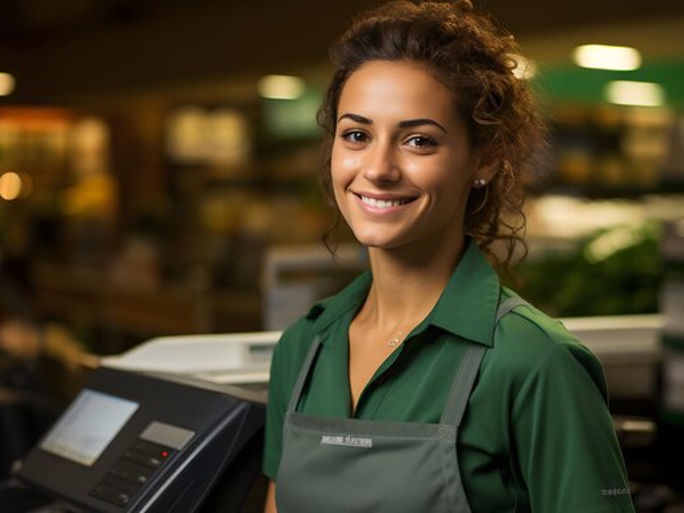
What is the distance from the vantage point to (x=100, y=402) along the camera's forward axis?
205 centimetres

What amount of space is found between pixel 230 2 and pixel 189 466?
7060 mm

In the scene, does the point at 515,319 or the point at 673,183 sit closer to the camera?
the point at 515,319

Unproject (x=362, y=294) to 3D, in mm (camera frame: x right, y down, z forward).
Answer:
(30, 55, 1804)

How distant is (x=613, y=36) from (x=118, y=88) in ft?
17.1

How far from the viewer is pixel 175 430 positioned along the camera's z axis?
1.84 metres

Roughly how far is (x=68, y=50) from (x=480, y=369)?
33.0ft

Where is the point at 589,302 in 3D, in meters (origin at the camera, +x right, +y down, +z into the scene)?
(1.09, 0.20, 5.50)

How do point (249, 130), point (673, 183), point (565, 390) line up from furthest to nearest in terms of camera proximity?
point (249, 130) > point (673, 183) > point (565, 390)

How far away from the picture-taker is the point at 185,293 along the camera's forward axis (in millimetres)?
8104

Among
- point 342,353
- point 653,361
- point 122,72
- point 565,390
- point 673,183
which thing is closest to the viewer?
point 565,390

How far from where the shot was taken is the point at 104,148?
13.0m

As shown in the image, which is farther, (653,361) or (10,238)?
(10,238)

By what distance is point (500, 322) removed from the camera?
1.56 metres

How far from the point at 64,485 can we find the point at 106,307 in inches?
290

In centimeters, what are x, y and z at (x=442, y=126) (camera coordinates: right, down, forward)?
(13, -16, 157)

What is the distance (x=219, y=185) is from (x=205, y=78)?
10.7ft

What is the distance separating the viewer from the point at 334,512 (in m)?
1.57

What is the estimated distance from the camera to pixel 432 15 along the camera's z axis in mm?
1638

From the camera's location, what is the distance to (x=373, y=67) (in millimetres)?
1614

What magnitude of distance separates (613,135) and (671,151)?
19.9 feet

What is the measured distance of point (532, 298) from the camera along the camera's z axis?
18.3ft

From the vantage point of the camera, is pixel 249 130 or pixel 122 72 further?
pixel 249 130
